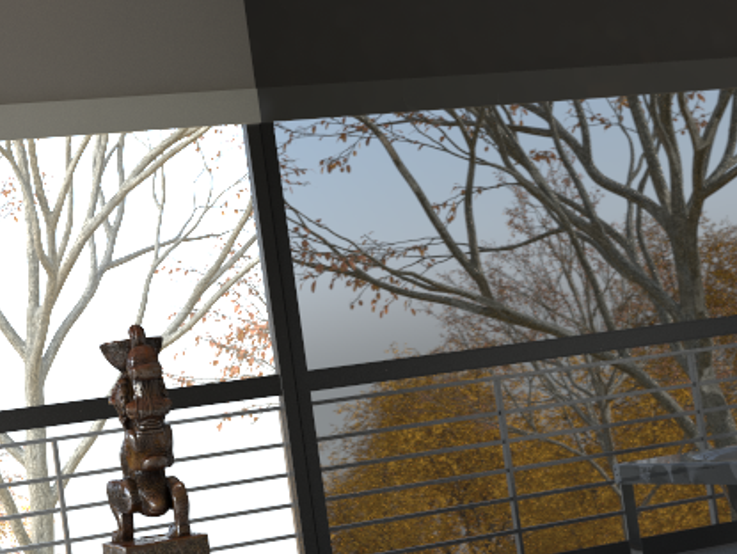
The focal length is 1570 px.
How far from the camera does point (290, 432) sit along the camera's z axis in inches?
267

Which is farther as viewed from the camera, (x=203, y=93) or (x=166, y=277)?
(x=166, y=277)

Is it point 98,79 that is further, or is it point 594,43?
point 98,79

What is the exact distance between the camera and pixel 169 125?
22.1 feet

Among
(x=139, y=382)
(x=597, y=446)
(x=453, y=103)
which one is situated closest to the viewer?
(x=139, y=382)

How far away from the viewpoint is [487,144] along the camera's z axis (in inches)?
190

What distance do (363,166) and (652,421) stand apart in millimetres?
2046

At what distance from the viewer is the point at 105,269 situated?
20898 millimetres

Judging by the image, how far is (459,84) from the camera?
16.3 ft

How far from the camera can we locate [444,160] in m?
5.13

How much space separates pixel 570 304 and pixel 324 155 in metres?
1.99

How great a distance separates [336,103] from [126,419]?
3.90m

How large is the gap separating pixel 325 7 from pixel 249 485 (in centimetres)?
340

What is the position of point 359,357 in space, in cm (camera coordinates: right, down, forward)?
(-3, 31, 605)

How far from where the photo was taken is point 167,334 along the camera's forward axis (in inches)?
802

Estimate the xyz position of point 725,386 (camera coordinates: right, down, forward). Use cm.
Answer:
(85, 26, 375)

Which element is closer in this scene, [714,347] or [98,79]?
[714,347]

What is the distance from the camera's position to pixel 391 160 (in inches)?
219

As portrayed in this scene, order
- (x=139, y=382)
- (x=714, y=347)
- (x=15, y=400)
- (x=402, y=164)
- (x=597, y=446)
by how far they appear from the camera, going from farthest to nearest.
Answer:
(x=15, y=400) → (x=402, y=164) → (x=597, y=446) → (x=714, y=347) → (x=139, y=382)

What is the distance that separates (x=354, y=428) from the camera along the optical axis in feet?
20.3

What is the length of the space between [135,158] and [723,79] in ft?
18.3

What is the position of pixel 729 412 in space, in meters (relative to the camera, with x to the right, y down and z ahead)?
(0.86, 0.32, 3.75)

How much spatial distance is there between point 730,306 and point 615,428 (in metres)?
0.68
